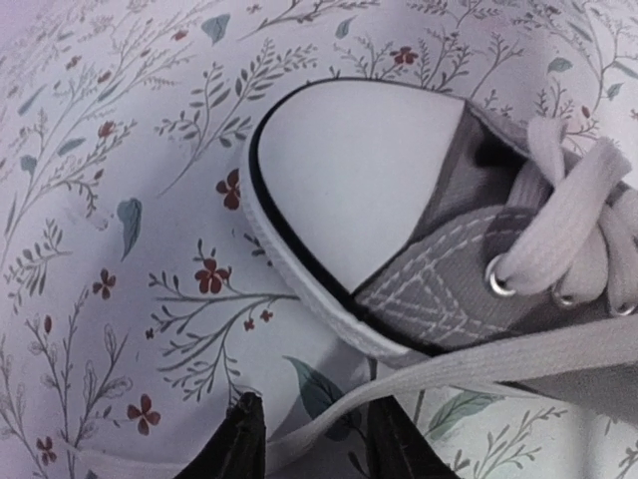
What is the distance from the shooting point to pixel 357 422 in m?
0.094

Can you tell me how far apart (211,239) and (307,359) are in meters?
0.056

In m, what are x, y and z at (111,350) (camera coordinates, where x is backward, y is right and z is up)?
(-0.110, -0.079, -0.045)

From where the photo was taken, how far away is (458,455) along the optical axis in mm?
86

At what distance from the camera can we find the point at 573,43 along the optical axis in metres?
0.149

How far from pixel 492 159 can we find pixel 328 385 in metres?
0.081

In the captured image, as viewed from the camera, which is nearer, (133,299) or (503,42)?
(133,299)

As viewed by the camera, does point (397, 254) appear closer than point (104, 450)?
Yes

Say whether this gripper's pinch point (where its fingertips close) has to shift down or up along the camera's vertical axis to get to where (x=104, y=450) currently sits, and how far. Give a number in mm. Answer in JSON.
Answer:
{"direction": "down", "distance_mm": 31}

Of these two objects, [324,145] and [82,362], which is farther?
[82,362]

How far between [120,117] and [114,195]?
0.051 m

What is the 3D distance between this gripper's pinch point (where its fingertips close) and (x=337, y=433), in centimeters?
1.2

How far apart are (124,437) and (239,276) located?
77 millimetres

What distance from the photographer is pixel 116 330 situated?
0.113m

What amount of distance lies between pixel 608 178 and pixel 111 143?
196 millimetres

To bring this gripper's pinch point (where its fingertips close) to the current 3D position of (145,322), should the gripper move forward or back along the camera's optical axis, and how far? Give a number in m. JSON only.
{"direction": "forward", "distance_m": 0.019}

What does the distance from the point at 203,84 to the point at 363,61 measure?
0.264 feet

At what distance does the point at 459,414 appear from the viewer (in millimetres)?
91

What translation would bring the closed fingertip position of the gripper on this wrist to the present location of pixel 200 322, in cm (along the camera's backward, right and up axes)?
(-1.7, -4.0, 2.1)

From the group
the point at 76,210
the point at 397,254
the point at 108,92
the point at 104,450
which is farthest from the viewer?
the point at 108,92

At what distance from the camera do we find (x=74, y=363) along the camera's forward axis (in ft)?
0.357

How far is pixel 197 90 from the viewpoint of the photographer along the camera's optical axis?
6.06 inches

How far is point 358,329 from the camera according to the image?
0.080m

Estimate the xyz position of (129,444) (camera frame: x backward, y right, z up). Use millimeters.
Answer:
(-96, -69, -77)

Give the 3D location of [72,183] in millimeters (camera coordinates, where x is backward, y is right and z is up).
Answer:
(-143, -125, 27)

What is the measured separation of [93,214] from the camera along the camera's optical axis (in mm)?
134

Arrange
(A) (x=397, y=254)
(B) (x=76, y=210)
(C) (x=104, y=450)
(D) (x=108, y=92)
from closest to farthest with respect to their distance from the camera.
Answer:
(A) (x=397, y=254) → (C) (x=104, y=450) → (B) (x=76, y=210) → (D) (x=108, y=92)
